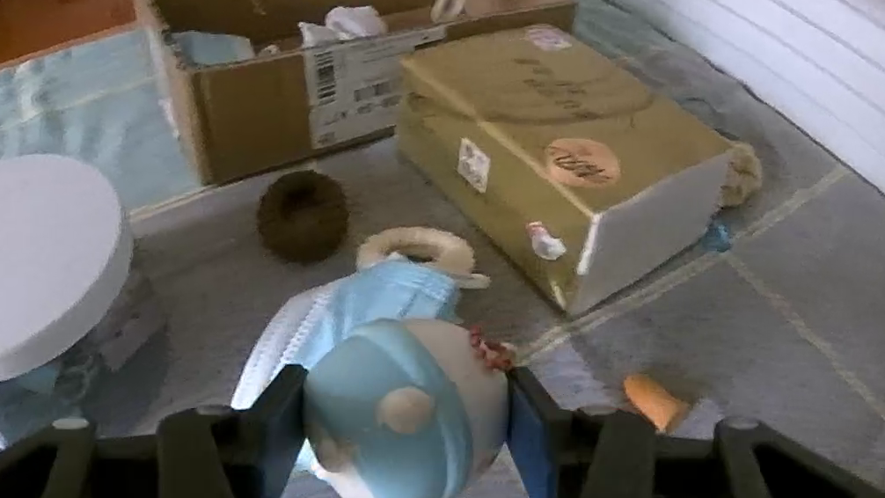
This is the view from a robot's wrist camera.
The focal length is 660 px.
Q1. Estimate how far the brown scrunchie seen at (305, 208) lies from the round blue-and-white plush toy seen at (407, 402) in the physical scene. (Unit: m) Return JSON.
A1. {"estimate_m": 0.182}

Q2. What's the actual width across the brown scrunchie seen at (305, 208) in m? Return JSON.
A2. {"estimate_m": 0.040}

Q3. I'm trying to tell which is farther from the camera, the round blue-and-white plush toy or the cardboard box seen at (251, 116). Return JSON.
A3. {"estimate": "cardboard box"}

